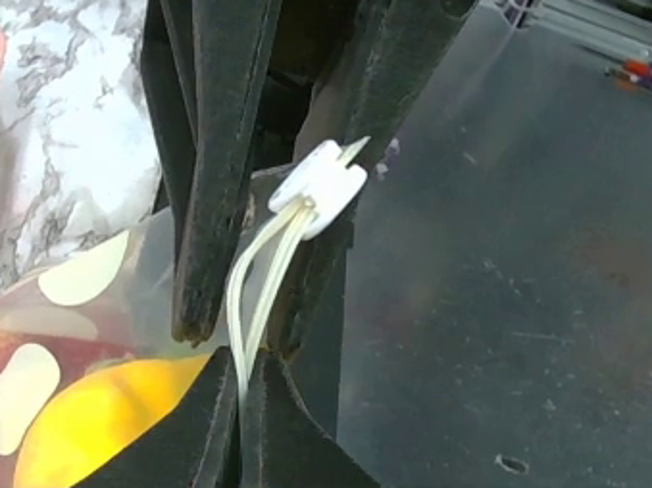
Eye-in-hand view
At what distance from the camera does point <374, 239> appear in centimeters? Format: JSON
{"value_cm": 61.1}
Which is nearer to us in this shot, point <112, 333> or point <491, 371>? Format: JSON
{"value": "point <112, 333>"}
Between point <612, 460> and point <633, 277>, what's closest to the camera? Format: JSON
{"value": "point <612, 460>"}
